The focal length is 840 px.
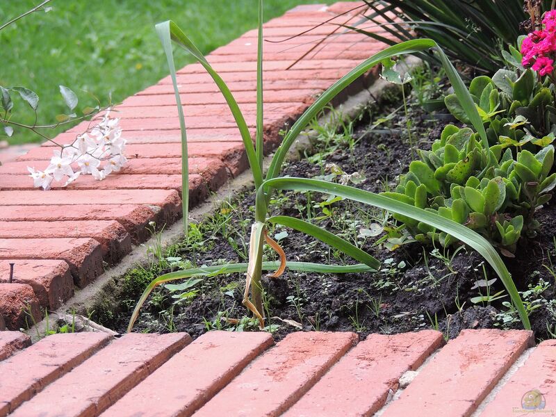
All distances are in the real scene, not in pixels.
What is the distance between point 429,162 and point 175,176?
830 millimetres

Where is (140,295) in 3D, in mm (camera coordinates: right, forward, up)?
(-364, 2234, -229)

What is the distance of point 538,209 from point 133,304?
3.64 feet

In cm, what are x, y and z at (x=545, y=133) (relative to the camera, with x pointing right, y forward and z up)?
(76, 240, 21)

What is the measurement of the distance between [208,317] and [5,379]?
1.83 ft

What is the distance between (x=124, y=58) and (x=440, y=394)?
16.0 ft

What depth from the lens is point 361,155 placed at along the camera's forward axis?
2.90m

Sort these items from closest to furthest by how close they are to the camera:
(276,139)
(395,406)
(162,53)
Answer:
(395,406)
(276,139)
(162,53)

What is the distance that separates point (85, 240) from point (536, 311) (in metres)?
1.14

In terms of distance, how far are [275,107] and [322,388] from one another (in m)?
1.79

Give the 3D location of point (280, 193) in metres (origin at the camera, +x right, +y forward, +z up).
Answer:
(0.01, 2.66, 0.05)

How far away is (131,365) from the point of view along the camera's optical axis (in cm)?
166

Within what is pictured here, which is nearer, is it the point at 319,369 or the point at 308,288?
the point at 319,369

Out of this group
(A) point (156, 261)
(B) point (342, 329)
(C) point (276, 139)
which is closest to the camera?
(B) point (342, 329)

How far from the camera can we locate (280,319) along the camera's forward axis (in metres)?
2.00

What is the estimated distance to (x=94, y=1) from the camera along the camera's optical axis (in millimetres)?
7312

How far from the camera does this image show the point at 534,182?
202cm

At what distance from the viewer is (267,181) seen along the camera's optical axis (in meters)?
1.90

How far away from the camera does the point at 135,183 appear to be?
8.62ft

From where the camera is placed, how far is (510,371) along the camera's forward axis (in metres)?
1.56

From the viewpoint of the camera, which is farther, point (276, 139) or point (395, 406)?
point (276, 139)

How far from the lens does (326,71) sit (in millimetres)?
3582

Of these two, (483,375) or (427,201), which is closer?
(483,375)
